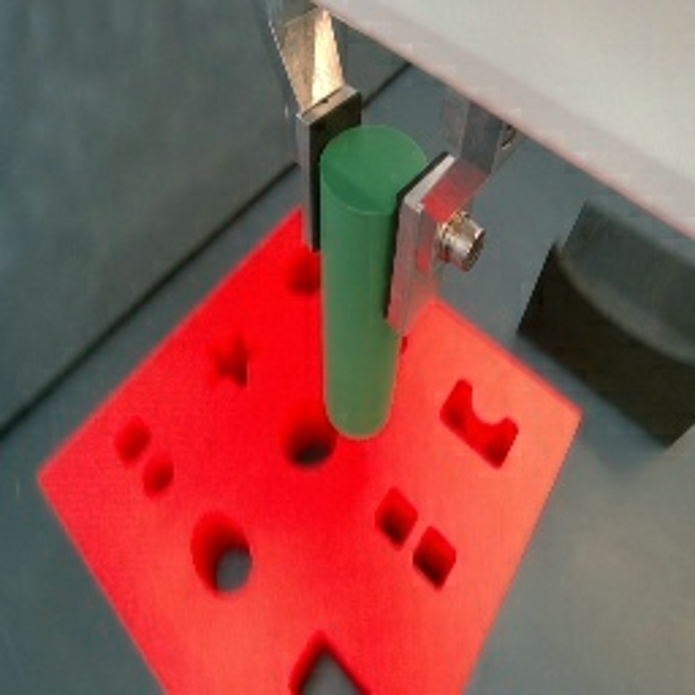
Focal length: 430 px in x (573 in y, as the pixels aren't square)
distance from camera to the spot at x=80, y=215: 328 mm
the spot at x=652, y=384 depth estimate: 279 mm
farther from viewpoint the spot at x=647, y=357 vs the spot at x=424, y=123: the spot at x=424, y=123
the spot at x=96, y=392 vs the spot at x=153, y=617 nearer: the spot at x=153, y=617
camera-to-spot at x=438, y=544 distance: 230 mm
